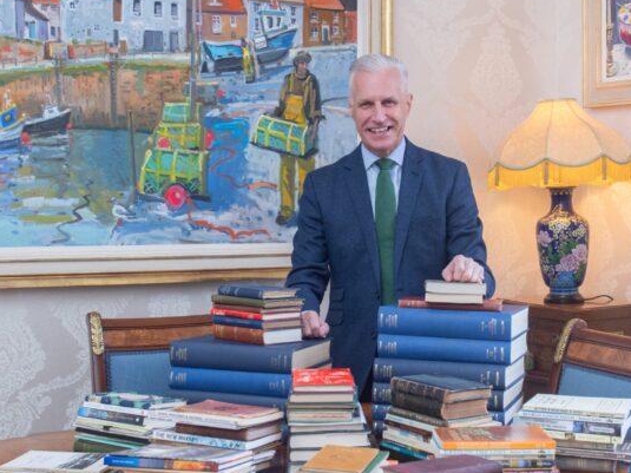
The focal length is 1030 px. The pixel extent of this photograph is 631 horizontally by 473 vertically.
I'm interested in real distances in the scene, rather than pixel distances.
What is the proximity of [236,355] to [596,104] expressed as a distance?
2.52 m

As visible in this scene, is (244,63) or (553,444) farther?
(244,63)

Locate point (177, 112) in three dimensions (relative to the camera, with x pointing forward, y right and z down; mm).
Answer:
(3727, -490, -440)

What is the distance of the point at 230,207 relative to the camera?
3840 mm

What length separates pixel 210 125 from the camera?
379cm

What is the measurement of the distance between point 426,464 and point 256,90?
8.04 feet

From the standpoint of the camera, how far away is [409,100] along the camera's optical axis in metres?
3.15

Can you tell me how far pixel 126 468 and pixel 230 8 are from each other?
2391 mm

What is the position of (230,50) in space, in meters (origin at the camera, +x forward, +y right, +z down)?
(3.82, -0.31, -0.68)

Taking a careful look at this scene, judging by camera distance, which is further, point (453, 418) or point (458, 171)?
point (458, 171)

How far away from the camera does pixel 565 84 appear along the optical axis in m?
4.41

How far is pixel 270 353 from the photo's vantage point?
2169mm

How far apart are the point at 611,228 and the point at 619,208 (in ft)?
0.31

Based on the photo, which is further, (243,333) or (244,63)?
(244,63)

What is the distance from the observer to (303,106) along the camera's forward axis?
3.95m

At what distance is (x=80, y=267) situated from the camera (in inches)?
141

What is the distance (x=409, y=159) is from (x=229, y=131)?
0.88 metres

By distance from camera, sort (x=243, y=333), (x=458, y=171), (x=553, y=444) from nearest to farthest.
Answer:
1. (x=553, y=444)
2. (x=243, y=333)
3. (x=458, y=171)

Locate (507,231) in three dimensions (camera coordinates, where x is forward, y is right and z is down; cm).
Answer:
(445, 84, -2)

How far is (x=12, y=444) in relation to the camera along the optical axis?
8.01 ft

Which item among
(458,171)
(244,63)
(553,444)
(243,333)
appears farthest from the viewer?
(244,63)

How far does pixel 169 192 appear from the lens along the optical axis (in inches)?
147

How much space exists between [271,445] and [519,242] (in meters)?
2.67
